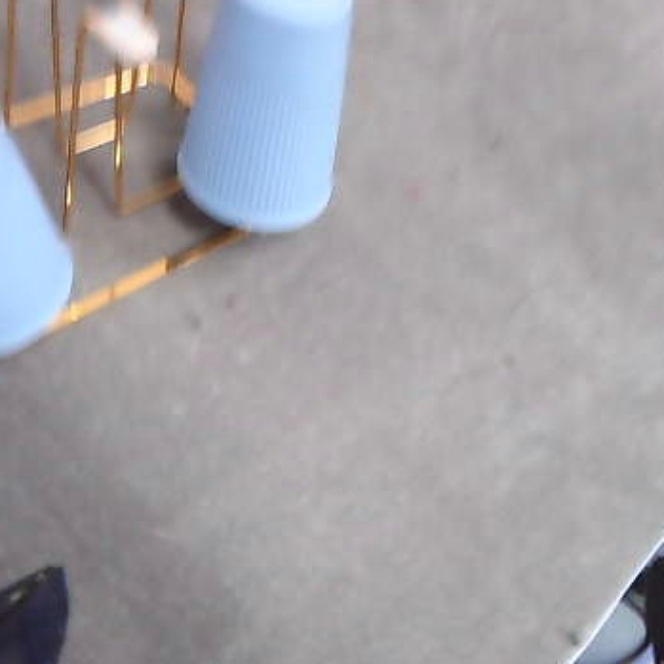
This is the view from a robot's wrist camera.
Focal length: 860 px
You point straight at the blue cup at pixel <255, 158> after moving 1.9 inches left and 1.7 inches up.
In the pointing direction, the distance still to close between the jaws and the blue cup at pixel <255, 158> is 12.5 inches.
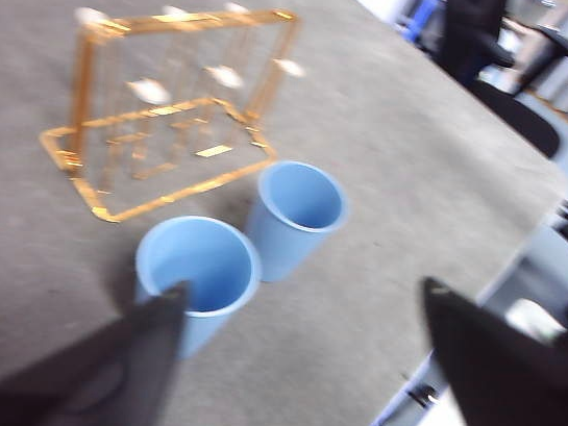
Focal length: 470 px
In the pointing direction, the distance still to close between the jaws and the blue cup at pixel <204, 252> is 9.1 inches.
